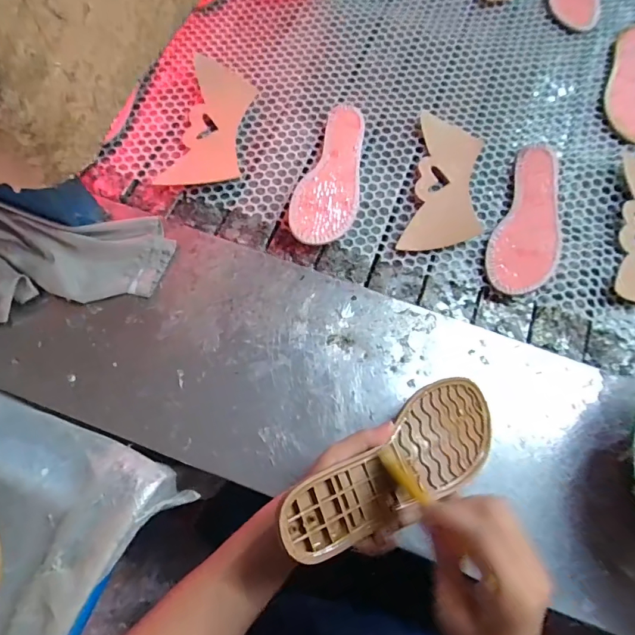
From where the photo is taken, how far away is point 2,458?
39.1 centimetres

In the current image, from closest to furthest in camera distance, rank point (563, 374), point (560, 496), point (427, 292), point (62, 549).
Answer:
point (62, 549) → point (560, 496) → point (563, 374) → point (427, 292)

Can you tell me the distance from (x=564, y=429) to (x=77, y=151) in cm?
53.7

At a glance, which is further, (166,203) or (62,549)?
(166,203)

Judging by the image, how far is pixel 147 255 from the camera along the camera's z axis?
0.472 m

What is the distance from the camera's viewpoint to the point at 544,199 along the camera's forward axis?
0.550m

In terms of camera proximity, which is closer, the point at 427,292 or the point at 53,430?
the point at 53,430

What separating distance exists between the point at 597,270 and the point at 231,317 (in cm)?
44.3

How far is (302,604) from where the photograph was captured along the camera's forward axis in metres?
0.449

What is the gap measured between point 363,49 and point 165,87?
0.305 meters

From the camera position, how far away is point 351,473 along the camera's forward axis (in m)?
0.342

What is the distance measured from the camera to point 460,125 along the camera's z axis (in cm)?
60.8

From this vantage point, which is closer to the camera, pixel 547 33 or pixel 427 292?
pixel 427 292

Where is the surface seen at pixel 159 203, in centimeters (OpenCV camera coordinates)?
(-20.3, -14.7, 54.3)

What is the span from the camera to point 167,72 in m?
0.616

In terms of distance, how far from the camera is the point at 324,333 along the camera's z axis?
0.454m

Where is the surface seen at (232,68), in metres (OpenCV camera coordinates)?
(-0.126, -0.371, 0.628)

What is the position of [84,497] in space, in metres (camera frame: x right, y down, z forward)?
(-0.208, 0.161, 0.377)

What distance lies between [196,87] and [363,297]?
0.407 metres

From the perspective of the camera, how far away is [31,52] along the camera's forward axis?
1.030 ft

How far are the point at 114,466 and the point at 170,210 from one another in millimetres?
313

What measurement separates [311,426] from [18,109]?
36.0 centimetres

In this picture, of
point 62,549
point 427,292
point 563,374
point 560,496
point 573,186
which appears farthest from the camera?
point 573,186
